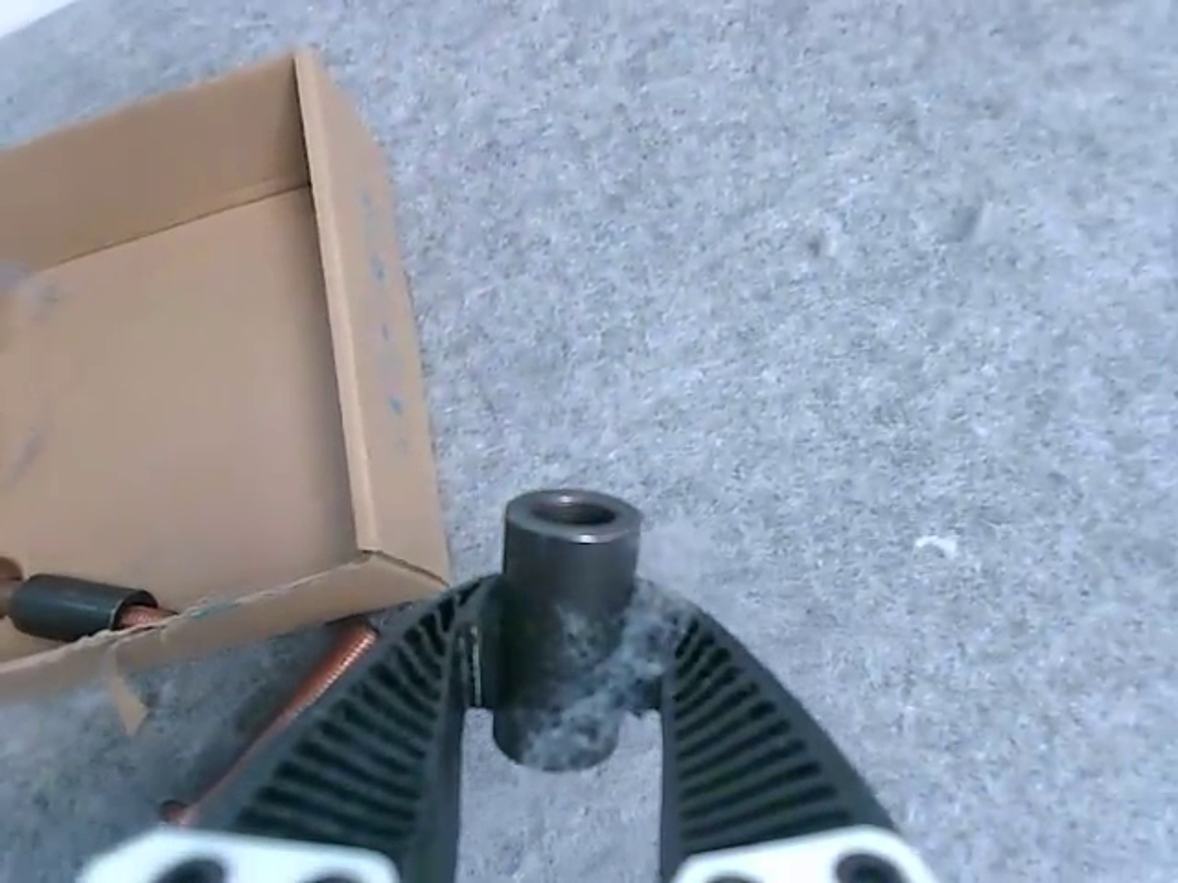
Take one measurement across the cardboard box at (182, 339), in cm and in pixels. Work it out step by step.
Real size: about 16.0 cm
Opposite edges: (149, 100), (226, 645)
Size in the image = sqrt((226 - 149)^2 + (645 - 100)^2) = 550 px
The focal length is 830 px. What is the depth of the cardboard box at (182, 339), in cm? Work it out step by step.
Depth = focal length * real size / size in the image = 830 * 16.0 / 550 = 24.1 cm
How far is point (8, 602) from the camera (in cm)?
24.0
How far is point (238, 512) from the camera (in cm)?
25.0
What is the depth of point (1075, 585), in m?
0.203
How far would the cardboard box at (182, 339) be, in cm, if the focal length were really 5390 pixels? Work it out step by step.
Depth = focal length * real size / size in the image = 5390 * 16.0 / 550 = 156.8 cm
